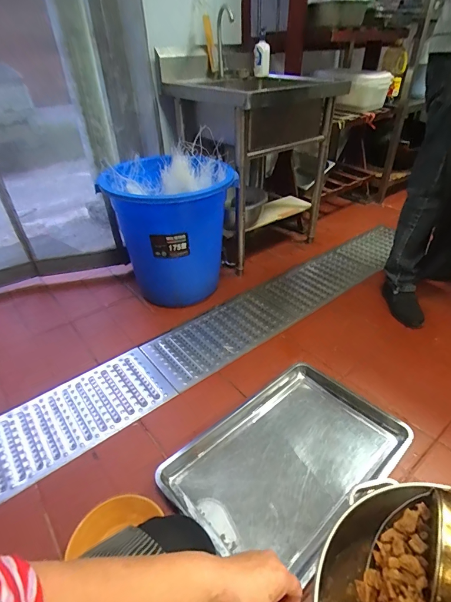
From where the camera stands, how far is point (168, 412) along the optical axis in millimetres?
1051

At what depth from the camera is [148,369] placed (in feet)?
3.866

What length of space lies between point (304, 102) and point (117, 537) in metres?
1.523

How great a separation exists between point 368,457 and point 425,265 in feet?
2.686

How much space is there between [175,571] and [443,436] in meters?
0.882

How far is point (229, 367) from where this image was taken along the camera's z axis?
3.799 feet

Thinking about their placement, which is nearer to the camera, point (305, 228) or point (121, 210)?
point (121, 210)

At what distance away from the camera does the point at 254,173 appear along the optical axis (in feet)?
5.428

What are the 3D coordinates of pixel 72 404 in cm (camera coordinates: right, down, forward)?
(-47.0, 32.0, 106.9)

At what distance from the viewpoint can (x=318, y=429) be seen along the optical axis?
3.191 ft

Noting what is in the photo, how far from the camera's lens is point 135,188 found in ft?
4.467

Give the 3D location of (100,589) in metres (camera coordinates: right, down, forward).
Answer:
(-0.112, 0.259, 0.312)

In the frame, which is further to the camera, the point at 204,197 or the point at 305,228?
the point at 305,228

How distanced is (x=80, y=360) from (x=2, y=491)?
49.3cm

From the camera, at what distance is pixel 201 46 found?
1.671m

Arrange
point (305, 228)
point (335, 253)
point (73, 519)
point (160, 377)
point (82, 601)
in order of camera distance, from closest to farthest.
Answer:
point (82, 601) → point (73, 519) → point (160, 377) → point (335, 253) → point (305, 228)

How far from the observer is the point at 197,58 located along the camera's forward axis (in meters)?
1.694

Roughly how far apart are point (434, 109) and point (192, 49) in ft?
3.754

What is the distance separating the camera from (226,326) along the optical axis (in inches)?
53.22

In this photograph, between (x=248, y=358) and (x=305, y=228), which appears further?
(x=305, y=228)

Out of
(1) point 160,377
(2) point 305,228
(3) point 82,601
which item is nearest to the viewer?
(3) point 82,601

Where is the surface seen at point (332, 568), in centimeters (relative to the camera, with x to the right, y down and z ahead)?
(16.9, 42.4, 55.1)

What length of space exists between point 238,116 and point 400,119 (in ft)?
4.252
